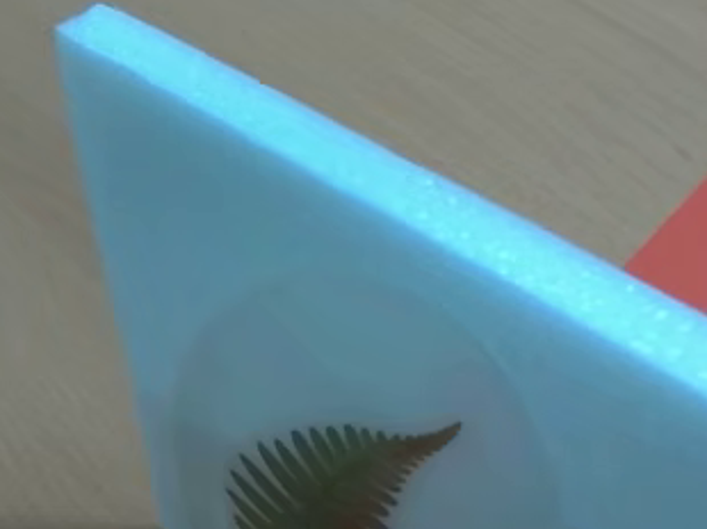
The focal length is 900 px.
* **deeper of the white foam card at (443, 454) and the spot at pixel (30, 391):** The spot at pixel (30, 391)
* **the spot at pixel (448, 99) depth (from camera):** 23 centimetres
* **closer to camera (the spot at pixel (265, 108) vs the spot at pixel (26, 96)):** The spot at pixel (265, 108)
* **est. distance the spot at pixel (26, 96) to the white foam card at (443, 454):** 18 centimetres
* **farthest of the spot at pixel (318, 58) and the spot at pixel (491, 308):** The spot at pixel (318, 58)
